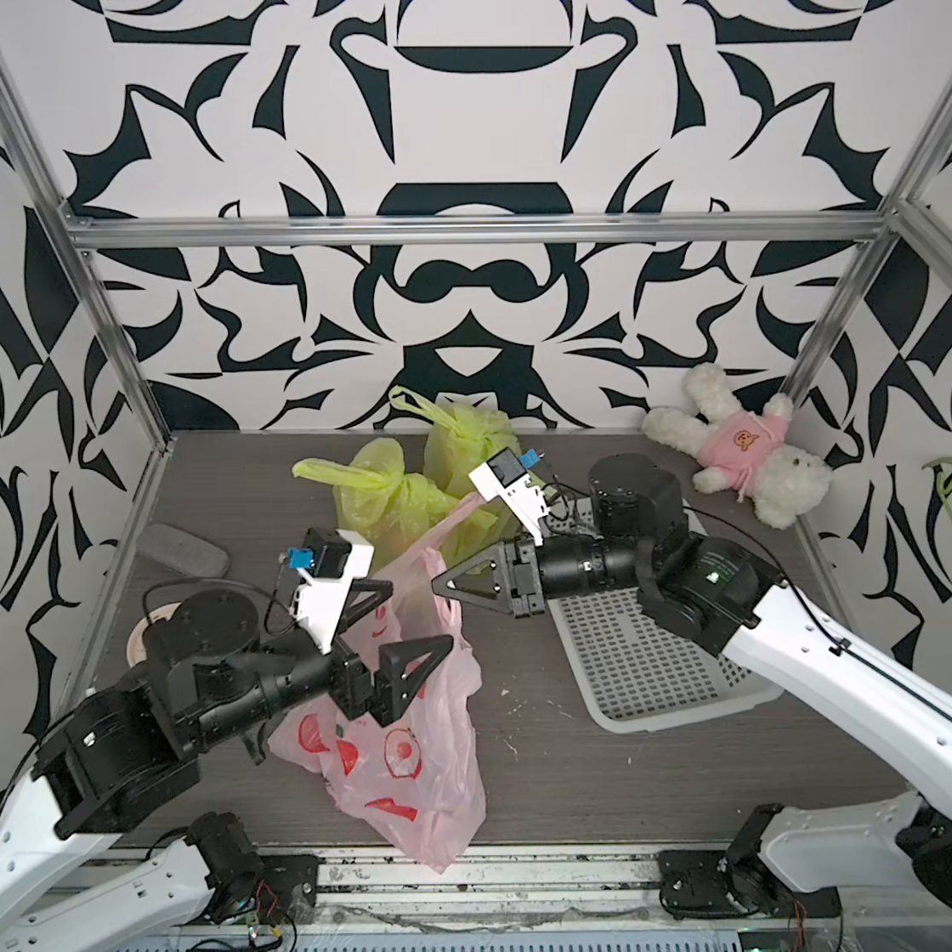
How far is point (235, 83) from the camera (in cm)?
80.7
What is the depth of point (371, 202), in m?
0.93
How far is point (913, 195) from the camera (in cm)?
89.9
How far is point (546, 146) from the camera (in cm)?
87.4
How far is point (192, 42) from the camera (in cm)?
77.1
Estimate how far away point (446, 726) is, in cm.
63.7
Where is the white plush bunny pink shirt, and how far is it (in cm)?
(752, 456), 108.9 cm
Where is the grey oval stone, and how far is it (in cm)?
(201, 561), 100.8 cm
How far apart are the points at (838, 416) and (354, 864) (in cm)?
101.1
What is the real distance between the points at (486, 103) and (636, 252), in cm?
32.1
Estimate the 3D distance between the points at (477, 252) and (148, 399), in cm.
65.0
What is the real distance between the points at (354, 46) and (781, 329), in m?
0.81
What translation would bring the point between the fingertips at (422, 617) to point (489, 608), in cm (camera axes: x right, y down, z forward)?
6.0, -0.8, 0.4
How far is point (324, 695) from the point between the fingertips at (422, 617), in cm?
11.7
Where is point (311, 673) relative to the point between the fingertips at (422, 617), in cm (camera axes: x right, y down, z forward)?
-8.4, 2.8, -8.2
